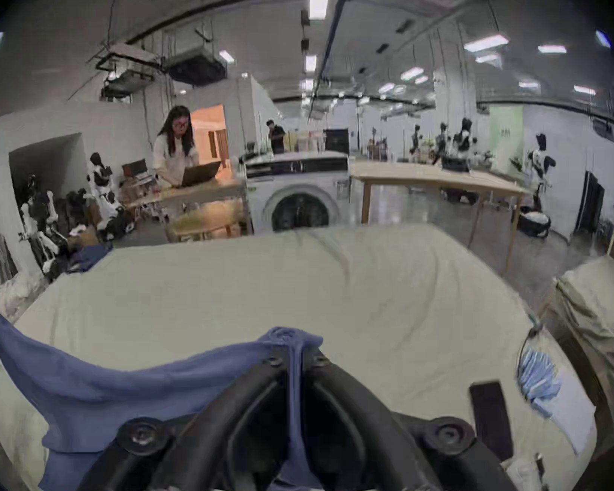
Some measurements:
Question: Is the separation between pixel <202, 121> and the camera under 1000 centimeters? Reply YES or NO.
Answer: YES.

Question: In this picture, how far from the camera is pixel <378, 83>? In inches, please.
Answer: 252.0 inches.

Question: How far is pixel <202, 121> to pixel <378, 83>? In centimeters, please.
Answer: 646.3 centimeters.

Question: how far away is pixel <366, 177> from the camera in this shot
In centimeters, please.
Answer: 111.7 centimeters.

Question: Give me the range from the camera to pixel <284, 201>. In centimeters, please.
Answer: 121.8 centimeters.

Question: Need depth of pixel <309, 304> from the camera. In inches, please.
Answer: 19.1 inches.

